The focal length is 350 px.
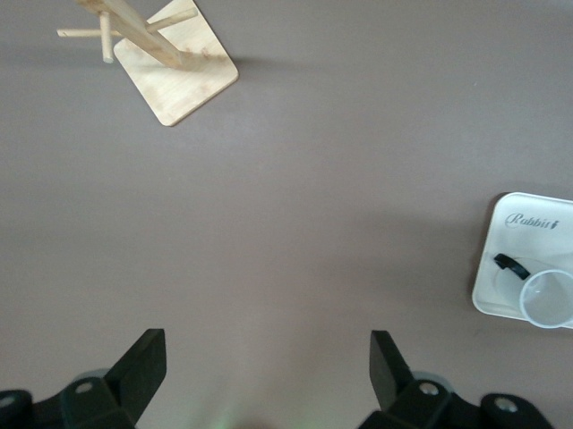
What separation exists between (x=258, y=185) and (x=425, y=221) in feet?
0.98

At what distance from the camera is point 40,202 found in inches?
25.07

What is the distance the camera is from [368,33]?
0.57 meters

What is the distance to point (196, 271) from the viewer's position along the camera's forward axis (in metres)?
0.64

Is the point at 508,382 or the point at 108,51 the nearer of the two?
the point at 108,51

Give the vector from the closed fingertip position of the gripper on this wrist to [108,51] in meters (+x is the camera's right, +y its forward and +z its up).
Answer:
(-0.182, 0.202, 0.241)

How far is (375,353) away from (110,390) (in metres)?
0.10

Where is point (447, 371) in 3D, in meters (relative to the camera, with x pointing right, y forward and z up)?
(0.295, 0.644, -0.287)

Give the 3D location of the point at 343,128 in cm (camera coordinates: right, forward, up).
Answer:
(9.2, 59.1, 15.4)

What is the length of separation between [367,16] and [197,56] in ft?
0.95

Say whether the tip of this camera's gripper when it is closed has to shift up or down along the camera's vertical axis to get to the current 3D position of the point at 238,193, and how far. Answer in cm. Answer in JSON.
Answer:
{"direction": "up", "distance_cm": 10.6}

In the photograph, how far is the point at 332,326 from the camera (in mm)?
642

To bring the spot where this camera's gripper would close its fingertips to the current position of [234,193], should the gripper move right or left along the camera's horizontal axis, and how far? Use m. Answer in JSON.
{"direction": "left", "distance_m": 0.088}

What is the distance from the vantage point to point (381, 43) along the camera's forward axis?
1.865ft

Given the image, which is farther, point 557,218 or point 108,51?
point 557,218

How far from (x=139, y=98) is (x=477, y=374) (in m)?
0.79

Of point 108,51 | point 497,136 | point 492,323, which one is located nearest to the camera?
point 108,51

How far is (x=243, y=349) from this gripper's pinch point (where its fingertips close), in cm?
53.3

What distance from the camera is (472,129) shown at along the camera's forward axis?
0.58 metres

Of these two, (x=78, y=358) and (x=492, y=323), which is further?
(x=78, y=358)

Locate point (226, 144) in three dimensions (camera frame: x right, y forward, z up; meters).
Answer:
(-0.109, 0.605, 0.129)

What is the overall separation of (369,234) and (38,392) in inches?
28.68

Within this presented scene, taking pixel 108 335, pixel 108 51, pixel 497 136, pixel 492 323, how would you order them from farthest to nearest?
pixel 108 335, pixel 492 323, pixel 497 136, pixel 108 51

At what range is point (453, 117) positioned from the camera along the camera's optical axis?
1.901 ft

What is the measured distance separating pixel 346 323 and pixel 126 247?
0.43m

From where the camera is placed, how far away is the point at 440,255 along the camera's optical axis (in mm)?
614

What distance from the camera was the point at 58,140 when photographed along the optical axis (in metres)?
0.62
